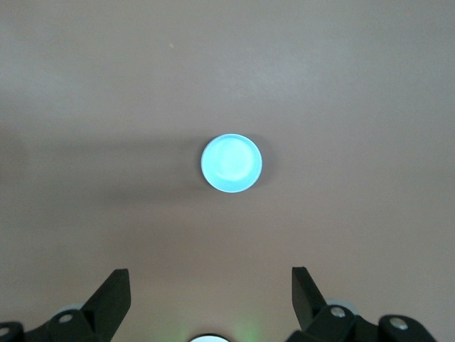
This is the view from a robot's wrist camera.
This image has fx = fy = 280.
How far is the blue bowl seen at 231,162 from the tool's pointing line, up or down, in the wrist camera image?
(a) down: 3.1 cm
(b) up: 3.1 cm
b
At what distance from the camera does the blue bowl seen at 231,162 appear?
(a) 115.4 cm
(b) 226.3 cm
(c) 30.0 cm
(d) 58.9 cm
d
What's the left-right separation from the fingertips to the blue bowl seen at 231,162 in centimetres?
right: 1.9 cm
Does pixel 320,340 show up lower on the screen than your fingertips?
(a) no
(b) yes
b
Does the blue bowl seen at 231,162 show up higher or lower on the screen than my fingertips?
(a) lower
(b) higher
b
